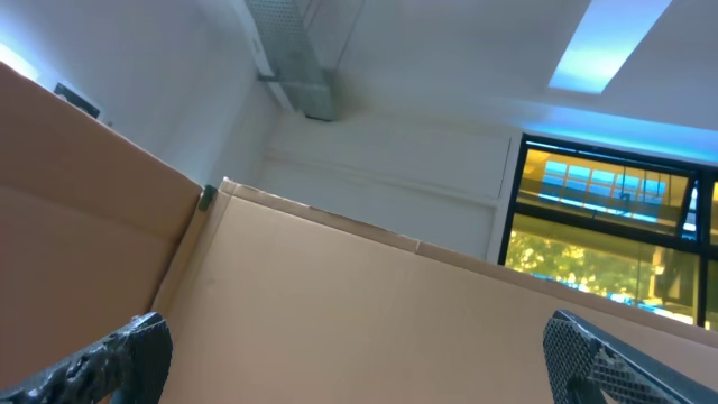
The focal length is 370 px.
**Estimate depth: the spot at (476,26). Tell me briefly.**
The range from the camera to the spot at (476,26) is 252.9cm.

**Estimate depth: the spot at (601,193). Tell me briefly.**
The range from the camera to the spot at (601,193) is 266.1cm.

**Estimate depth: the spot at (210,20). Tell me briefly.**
The range from the camera to the spot at (210,20) is 268.6cm.

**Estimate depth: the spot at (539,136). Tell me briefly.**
The range from the camera to the spot at (539,136) is 279.1cm.

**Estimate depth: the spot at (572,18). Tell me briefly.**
The range from the camera to the spot at (572,18) is 210.9cm.

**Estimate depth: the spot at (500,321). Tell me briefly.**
The range from the camera to the spot at (500,321) is 76.8cm.

